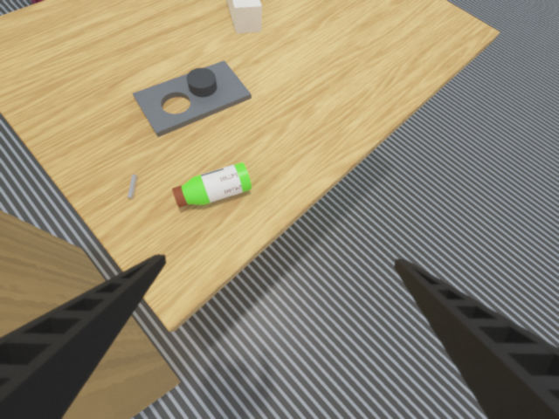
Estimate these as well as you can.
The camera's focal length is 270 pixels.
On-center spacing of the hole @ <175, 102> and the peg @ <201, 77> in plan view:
6.0 centimeters
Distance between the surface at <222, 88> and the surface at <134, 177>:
22.6 centimeters
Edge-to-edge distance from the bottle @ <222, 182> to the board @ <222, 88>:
11.7 centimeters
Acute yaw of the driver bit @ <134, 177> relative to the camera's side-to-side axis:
88°
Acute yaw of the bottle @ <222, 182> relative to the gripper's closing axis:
24°
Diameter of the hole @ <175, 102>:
5.0 centimeters
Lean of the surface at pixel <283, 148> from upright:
90°
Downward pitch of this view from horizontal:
66°
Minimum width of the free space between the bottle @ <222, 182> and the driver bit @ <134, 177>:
6.4 centimeters
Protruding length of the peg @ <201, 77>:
2.0 centimeters
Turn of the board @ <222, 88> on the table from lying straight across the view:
34°
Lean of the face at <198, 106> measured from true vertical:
90°
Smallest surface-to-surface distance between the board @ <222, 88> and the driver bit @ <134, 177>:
7.9 centimeters
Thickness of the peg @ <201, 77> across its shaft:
5.0 centimeters
